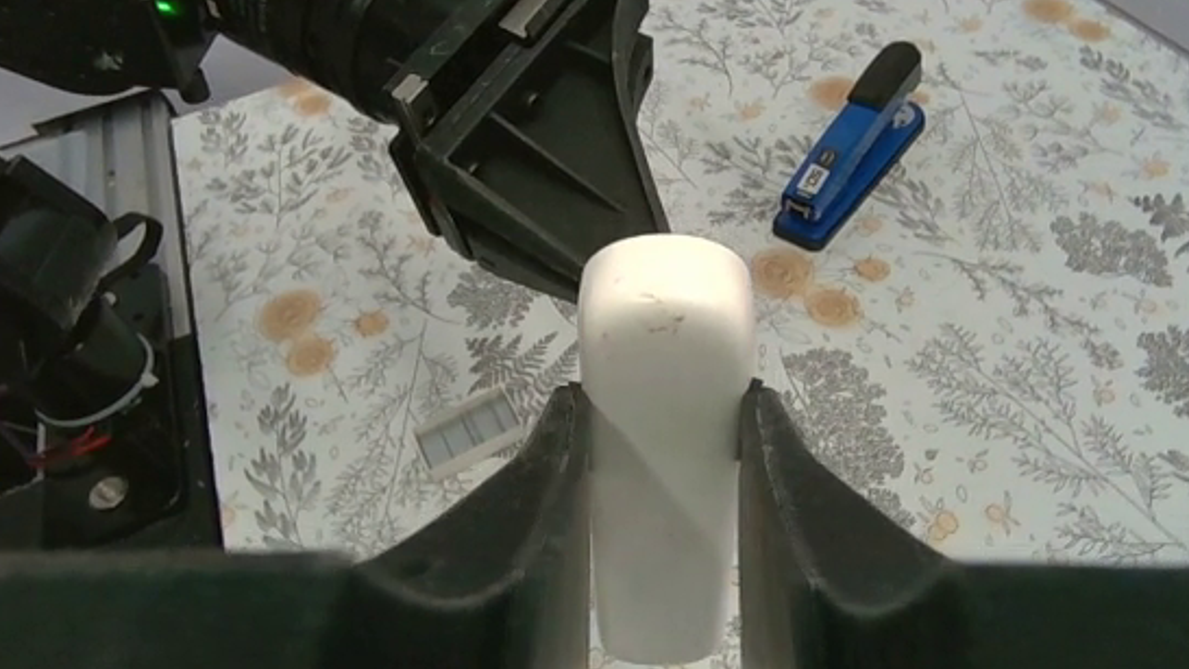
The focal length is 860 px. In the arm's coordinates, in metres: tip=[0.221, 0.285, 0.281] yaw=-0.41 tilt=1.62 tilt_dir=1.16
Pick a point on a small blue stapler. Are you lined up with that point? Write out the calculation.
Small blue stapler: pixel (878, 125)
Spot straight below the gripper: (674, 409)
Gap right in the image ≈ 0.108 m
Gap up in the image ≈ 0.360 m
Image right, in the arm's axes = (cos(yaw), sin(yaw)) = (cos(-0.41), sin(-0.41)) = (0.917, -0.399)
Image up, in the arm's axes = (-sin(yaw), cos(yaw)) = (0.399, 0.917)
Move = gap right * image right + gap up * image up = 0.108 * (0.917, -0.399) + 0.360 * (0.399, 0.917) = (0.243, 0.287) m
New position = tip + move = (0.221, 0.285) + (0.243, 0.287) = (0.464, 0.572) m
Distance to move = sqrt(0.243^2 + 0.287^2) = 0.376 m
Lined up (within 0.02 m)? 0.376 >= 0.02, so no
